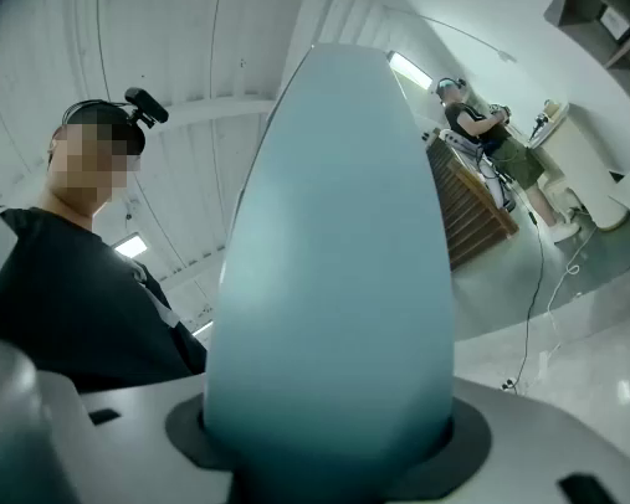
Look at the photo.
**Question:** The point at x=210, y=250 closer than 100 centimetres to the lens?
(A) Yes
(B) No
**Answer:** (B)

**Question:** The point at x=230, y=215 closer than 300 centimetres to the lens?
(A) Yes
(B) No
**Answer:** (A)

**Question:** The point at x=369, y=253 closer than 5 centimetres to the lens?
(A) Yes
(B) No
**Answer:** (B)

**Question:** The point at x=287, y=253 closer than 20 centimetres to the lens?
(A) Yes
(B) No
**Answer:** (A)

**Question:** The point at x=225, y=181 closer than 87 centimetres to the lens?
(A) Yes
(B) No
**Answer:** (B)

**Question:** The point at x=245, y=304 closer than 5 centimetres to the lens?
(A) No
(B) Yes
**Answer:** (A)

